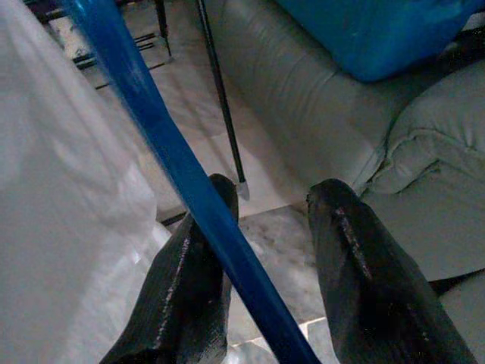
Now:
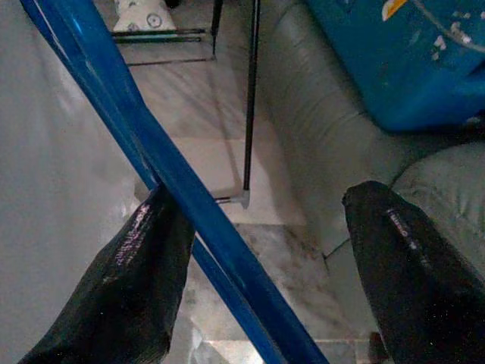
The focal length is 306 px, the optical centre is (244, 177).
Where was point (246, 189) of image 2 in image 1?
[242, 181]
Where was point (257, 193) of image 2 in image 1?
[254, 182]
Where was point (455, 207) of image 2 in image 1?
[462, 141]
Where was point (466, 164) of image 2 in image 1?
[459, 93]
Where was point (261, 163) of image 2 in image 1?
[250, 151]
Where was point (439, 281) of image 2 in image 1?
on the gripper
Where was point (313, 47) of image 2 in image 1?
[268, 19]
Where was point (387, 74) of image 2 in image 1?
[352, 25]
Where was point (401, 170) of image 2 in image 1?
[393, 118]
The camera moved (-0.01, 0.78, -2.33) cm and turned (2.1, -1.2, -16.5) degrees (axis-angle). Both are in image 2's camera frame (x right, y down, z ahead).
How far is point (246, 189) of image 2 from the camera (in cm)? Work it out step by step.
Same point in image 1: (242, 181)
Lens distortion: small
Without the rotation = (242, 181) rotated by (-2.1, 1.2, 16.5) degrees = (246, 192)
Shift in y = 192 - 189 = 3 px, too small to triangulate
Depth ~ 83.4 cm
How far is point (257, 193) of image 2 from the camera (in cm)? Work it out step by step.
Same point in image 1: (254, 182)
Lens distortion: small
Without the rotation = (254, 182) rotated by (-2.1, 1.2, 16.5) degrees = (257, 197)
Shift in y = 197 - 193 = 4 px, too small to triangulate
Depth ~ 88.0 cm
